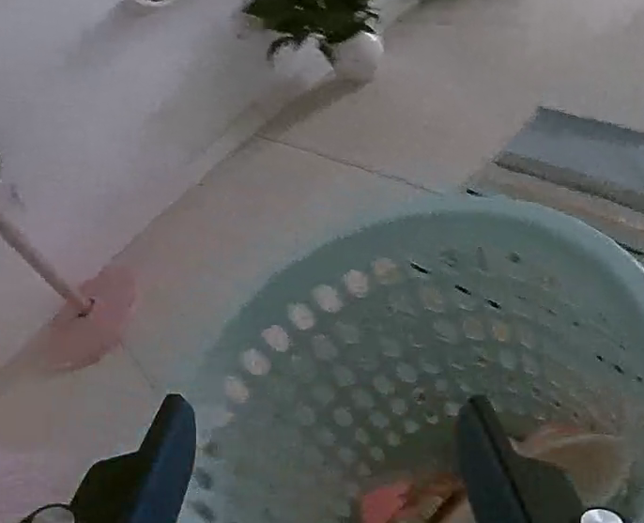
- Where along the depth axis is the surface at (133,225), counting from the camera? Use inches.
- roughly 70 in
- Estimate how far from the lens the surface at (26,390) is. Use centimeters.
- roughly 148 cm
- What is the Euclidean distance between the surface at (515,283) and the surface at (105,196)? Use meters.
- roughly 1.60 m
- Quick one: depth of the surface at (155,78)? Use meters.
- roughly 1.65 m
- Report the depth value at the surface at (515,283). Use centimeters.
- roughly 30 cm
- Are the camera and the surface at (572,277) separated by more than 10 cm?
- yes
